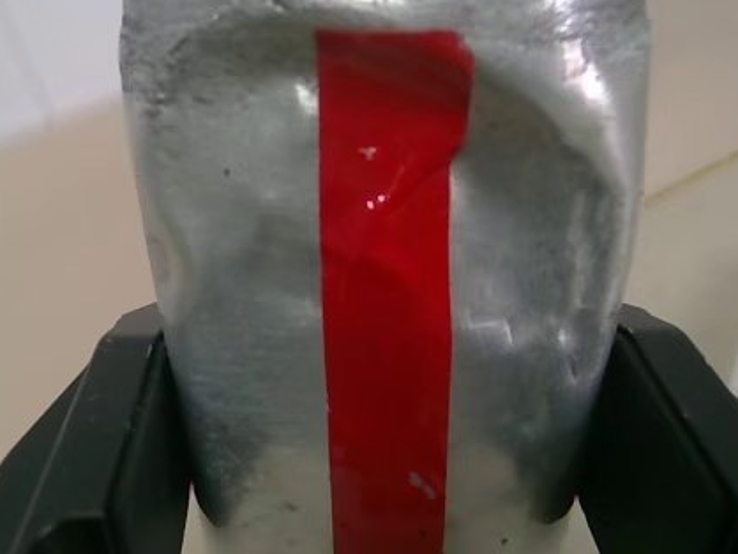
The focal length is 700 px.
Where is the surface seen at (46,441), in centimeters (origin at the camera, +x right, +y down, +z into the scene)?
(-3.1, 1.6, 6.3)

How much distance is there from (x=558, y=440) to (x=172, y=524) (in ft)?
0.138

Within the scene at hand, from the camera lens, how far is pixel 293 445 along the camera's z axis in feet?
0.225

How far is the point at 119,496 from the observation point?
0.058 meters

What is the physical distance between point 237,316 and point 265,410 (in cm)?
1.0

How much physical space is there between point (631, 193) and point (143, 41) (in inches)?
1.80

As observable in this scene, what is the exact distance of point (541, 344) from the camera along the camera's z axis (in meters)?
0.066

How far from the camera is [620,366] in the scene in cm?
7.7

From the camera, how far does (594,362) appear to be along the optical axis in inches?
2.82

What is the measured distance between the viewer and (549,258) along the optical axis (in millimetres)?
64

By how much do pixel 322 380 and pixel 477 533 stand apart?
0.026 meters

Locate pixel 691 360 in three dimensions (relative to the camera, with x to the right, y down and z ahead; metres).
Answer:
(0.034, 0.009, 0.076)

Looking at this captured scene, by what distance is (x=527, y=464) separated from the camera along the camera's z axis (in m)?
0.073

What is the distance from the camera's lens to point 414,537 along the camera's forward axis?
74mm

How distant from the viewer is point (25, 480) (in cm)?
6.0

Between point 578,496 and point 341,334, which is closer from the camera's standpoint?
point 341,334

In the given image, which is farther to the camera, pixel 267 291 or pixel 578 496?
pixel 578 496

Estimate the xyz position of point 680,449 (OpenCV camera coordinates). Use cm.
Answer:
(2.9, 1.6, 6.7)
